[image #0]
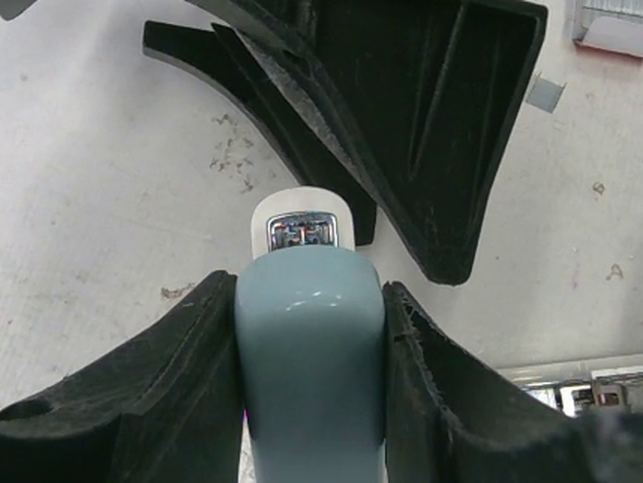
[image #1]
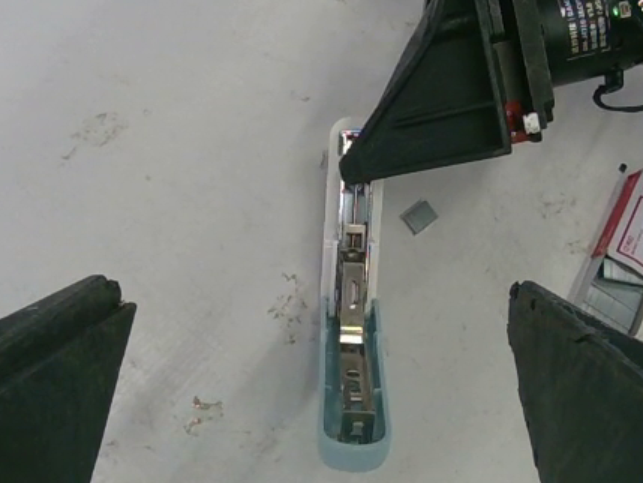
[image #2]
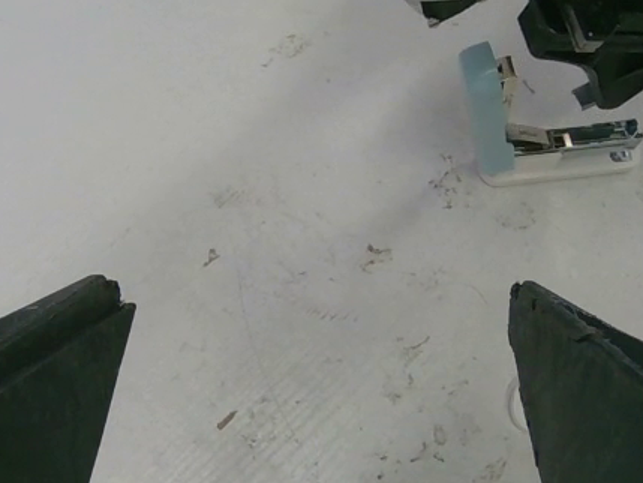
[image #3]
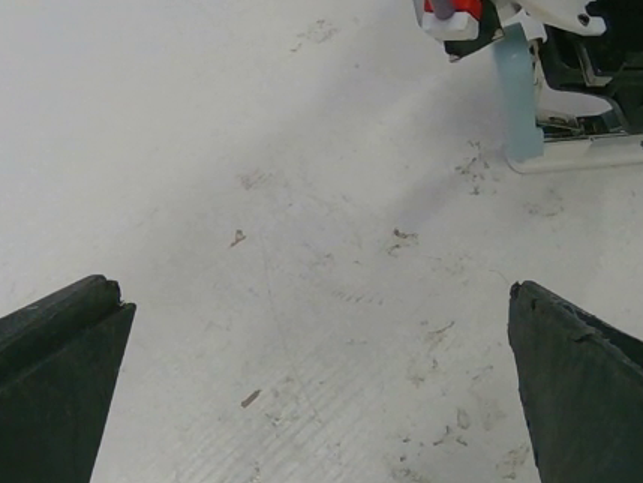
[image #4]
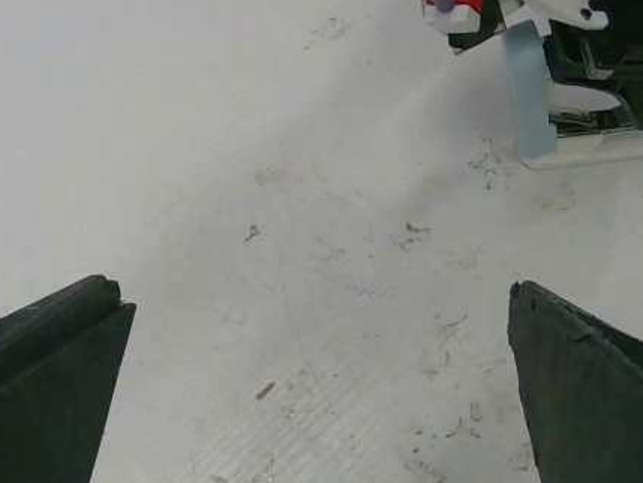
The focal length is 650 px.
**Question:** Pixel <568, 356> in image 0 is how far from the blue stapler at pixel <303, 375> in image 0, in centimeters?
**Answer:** 18.1 centimeters

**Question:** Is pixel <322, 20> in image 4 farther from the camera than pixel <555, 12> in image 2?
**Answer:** Yes

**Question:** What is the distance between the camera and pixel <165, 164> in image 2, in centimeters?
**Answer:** 40.4 centimeters

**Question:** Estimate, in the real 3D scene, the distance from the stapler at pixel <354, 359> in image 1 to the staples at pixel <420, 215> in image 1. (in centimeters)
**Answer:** 11.5 centimeters

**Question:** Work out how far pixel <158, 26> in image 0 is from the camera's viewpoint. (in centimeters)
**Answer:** 24.6 centimeters

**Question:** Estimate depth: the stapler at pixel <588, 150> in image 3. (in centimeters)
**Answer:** 39.5 centimeters

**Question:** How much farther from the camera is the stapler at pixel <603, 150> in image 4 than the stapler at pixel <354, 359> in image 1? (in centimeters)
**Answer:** 9.9 centimeters

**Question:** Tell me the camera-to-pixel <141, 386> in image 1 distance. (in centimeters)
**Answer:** 32.4 centimeters

